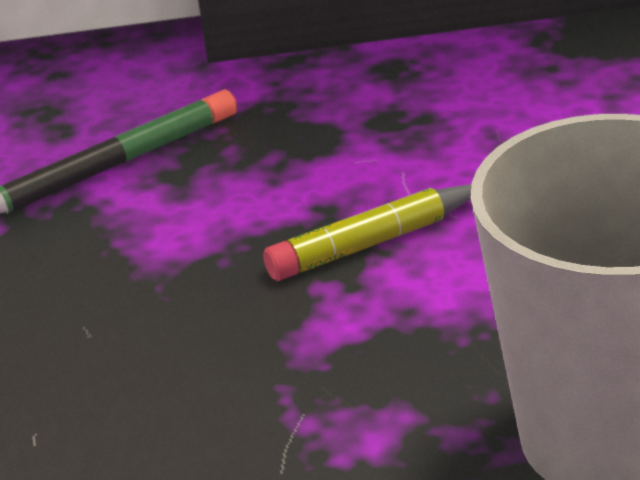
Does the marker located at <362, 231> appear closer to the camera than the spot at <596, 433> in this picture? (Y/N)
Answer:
N.
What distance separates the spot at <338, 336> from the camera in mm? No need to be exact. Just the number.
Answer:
518
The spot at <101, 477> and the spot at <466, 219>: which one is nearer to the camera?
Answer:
spot at <101, 477>
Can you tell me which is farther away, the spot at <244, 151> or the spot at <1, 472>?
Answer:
spot at <244, 151>
